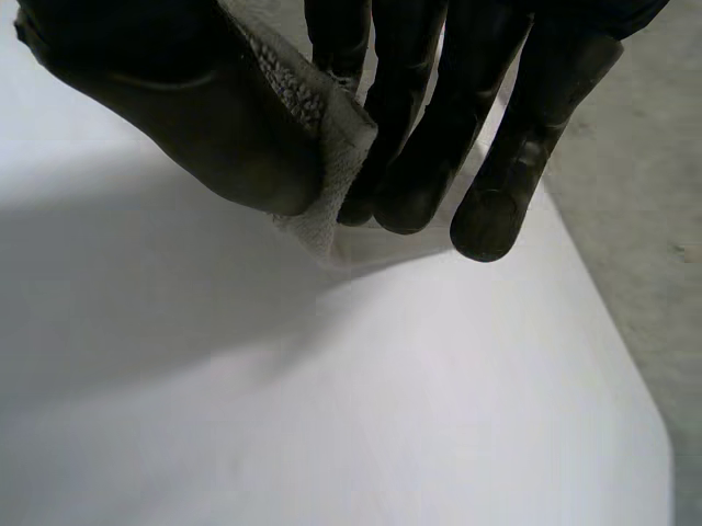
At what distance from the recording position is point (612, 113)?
55.8 centimetres

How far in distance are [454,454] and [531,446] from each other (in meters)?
0.094

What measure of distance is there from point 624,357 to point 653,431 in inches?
3.65

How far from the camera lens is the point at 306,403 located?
0.572 feet

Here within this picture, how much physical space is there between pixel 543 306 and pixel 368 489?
1.004ft

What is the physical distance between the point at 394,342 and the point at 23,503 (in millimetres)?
164

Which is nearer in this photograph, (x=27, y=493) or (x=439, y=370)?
(x=27, y=493)

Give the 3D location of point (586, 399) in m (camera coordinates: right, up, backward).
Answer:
(0.221, -0.130, -0.397)

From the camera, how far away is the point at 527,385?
0.319m

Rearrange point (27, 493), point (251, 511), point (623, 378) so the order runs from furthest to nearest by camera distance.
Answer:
point (623, 378)
point (251, 511)
point (27, 493)

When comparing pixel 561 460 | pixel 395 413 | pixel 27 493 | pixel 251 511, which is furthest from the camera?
pixel 561 460

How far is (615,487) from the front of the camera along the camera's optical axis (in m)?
0.370

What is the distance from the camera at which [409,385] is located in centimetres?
22.3

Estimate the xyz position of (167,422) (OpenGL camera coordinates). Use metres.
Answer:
(-0.056, -0.050, -0.133)

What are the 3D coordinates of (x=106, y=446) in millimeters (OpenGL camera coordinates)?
(-67, -52, -119)

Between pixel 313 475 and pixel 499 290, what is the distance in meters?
0.242

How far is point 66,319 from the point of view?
12.8cm

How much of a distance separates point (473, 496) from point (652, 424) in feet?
1.526

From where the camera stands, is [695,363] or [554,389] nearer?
[554,389]

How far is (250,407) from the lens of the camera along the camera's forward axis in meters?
0.157

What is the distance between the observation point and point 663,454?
0.528 m

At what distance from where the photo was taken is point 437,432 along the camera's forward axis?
0.222m

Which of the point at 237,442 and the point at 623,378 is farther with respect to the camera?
the point at 623,378
